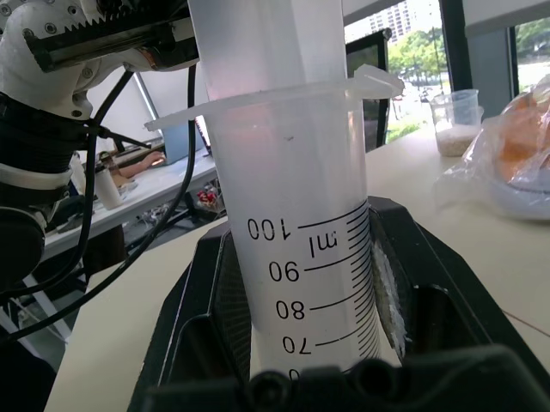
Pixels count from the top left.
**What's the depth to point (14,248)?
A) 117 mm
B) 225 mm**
B)

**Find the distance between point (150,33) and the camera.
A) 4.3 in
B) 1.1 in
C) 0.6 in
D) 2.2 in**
A)

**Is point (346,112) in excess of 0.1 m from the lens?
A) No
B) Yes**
A)

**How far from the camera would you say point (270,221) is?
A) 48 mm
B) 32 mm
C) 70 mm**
C)

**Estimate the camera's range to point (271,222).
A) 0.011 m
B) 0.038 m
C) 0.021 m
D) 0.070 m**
D)

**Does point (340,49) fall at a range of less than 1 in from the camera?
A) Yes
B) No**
B)

